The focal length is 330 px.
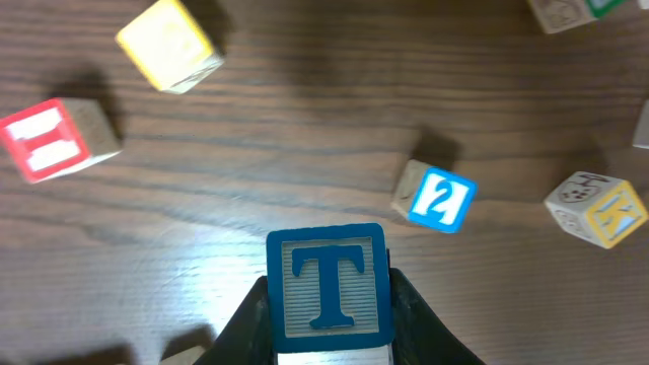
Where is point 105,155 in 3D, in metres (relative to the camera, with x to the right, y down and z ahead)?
(-0.109, -0.013, 0.165)

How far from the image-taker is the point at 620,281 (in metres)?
0.229

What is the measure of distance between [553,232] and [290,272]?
0.209m

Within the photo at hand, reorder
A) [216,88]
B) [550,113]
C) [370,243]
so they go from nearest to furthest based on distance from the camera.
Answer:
[370,243] → [216,88] → [550,113]

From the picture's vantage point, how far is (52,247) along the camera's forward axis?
187 mm

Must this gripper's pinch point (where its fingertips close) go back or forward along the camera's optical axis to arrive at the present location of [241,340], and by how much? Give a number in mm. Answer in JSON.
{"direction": "back", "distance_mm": 33}

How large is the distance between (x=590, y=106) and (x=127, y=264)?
29.7cm

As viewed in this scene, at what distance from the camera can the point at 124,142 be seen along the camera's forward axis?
0.179m

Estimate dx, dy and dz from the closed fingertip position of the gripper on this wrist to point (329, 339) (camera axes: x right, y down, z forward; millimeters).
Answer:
(2, 3, -15)

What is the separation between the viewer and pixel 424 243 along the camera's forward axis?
209 mm

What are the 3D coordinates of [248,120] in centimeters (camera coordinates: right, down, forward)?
(-4.0, -3.4, 18.3)

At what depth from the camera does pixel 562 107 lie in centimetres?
20.0

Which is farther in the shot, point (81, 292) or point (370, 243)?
point (81, 292)

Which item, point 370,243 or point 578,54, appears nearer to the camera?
point 370,243

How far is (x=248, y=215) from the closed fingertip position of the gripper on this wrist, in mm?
109

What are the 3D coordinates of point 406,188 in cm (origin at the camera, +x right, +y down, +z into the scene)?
(4.8, 0.4, 18.6)

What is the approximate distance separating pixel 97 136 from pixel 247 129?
0.242 ft

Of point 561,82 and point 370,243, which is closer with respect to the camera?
point 370,243

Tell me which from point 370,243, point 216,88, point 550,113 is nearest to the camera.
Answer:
point 370,243

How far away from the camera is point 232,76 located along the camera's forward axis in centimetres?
17.8

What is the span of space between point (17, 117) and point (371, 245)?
0.164 m

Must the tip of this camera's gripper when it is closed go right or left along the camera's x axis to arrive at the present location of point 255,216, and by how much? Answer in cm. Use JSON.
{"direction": "left", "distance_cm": 3.9}

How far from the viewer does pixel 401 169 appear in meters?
0.197

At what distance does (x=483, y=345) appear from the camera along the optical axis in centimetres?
22.8

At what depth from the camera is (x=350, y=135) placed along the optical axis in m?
0.190

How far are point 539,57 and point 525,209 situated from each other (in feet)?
0.306

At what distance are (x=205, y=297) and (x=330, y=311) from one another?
147 mm
